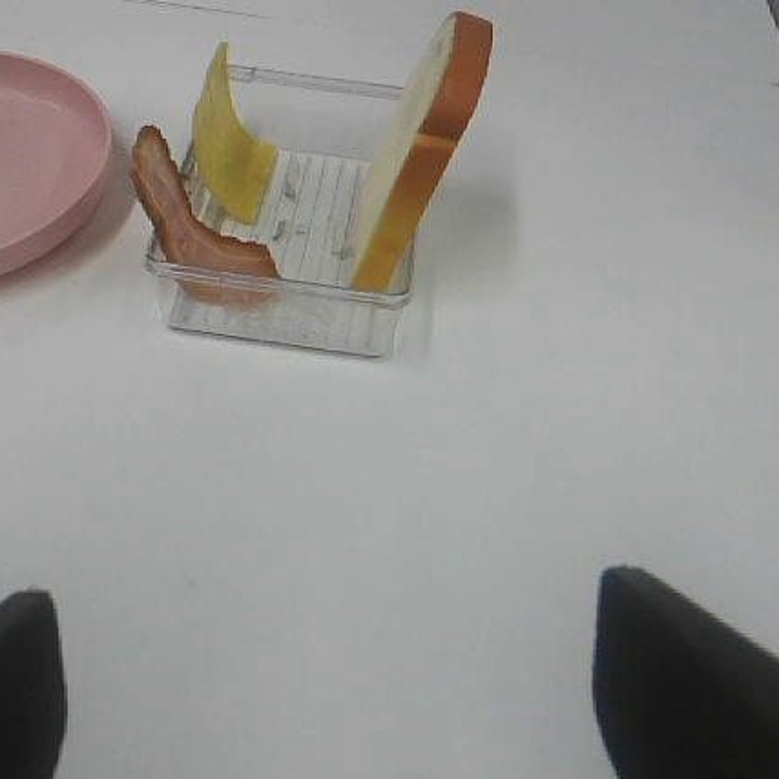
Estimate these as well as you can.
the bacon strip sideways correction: Left: 6 cm
